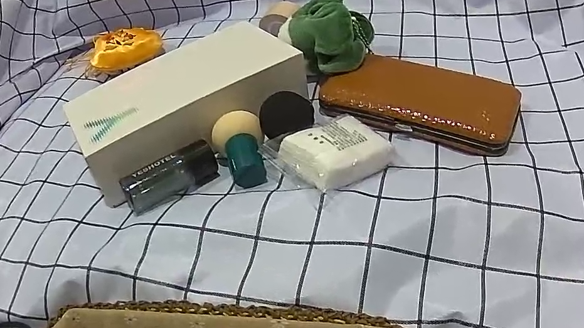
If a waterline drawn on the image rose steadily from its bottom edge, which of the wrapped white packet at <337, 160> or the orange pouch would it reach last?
The orange pouch
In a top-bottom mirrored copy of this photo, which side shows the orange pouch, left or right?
Left
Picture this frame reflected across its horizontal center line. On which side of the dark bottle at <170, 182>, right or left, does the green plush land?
Right
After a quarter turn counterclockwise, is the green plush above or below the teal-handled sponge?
Above
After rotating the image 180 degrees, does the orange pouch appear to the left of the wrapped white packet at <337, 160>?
No
